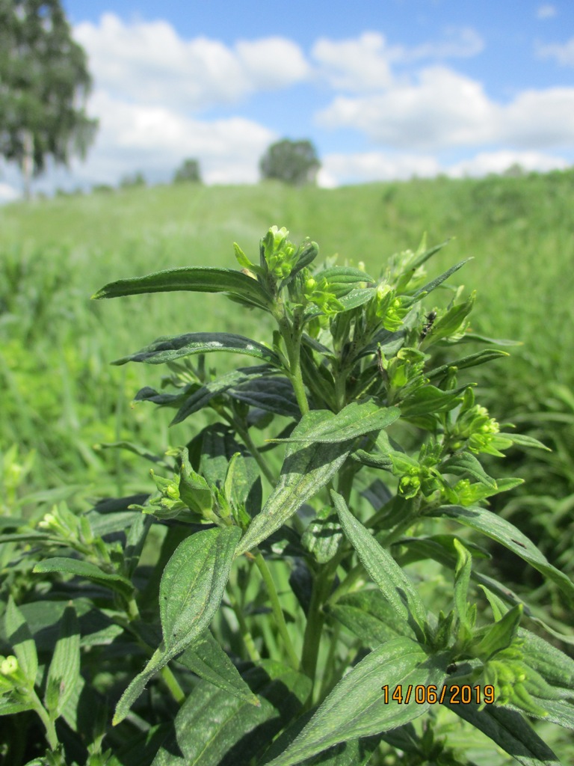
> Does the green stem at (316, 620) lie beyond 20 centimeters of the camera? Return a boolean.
True
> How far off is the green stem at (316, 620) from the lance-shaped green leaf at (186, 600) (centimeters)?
8.9 centimeters.
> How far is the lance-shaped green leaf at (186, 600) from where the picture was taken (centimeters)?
21.1 centimeters.
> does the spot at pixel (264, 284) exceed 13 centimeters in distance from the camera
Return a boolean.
True
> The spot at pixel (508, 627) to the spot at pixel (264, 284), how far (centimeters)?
11.7 centimeters.
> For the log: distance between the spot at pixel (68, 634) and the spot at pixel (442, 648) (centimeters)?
12.6 centimeters.
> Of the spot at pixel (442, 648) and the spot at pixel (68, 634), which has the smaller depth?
The spot at pixel (442, 648).
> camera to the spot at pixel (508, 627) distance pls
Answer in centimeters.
20.8 centimeters.
